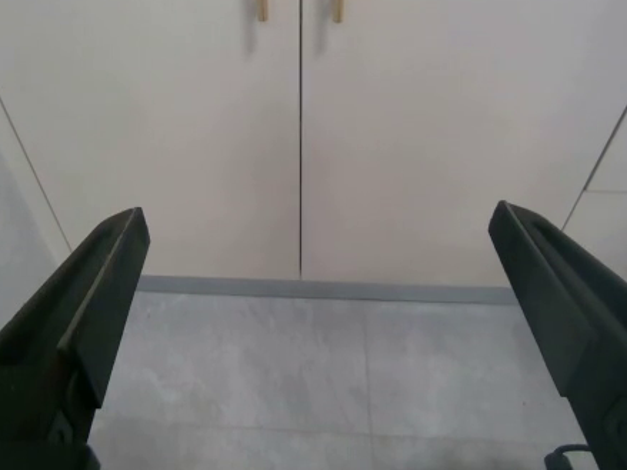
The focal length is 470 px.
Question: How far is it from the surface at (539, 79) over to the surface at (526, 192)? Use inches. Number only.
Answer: 7.1

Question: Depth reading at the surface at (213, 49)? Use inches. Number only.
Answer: 20.7

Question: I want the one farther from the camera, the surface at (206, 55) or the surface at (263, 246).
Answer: surface at (263, 246)

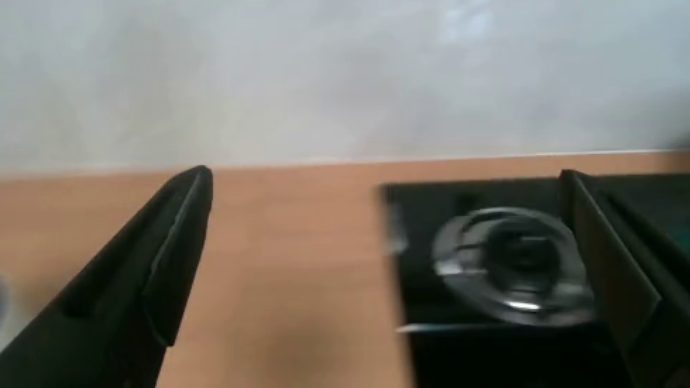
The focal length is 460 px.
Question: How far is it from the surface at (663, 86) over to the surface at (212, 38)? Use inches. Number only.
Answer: 28.4

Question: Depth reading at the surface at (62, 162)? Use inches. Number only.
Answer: 29.9

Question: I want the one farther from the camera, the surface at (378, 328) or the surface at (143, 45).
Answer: surface at (143, 45)

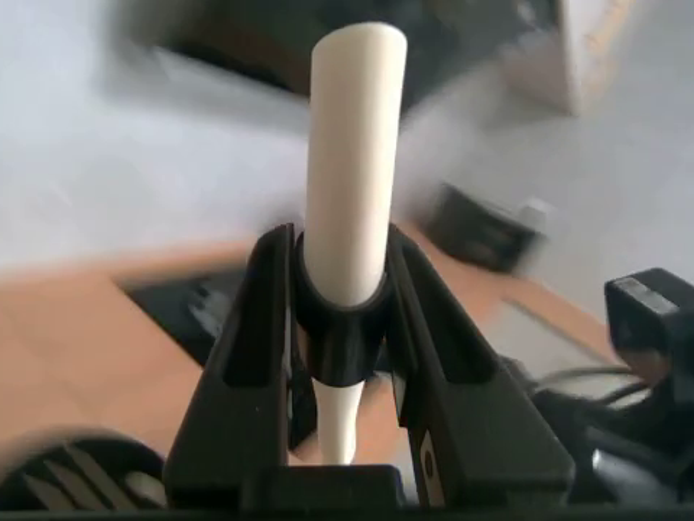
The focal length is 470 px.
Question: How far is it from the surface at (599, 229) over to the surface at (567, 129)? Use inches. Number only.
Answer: 12.9

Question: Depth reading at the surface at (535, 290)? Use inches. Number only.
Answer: 60.2

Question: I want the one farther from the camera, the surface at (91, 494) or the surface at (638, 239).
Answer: surface at (638, 239)

